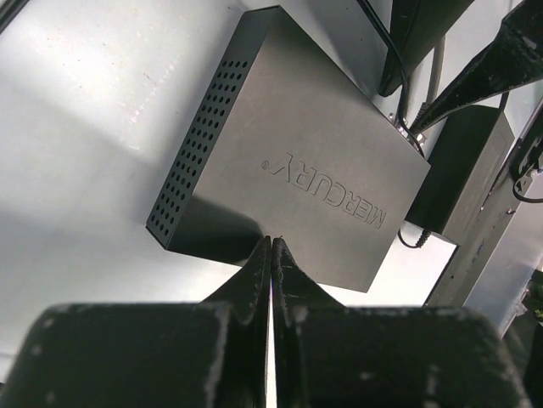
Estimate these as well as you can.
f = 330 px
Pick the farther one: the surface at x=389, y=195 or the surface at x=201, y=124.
surface at x=389, y=195
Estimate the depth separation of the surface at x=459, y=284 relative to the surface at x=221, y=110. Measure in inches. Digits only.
12.0
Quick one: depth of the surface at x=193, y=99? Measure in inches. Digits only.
5.4
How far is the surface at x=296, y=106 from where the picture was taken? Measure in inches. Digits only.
5.5
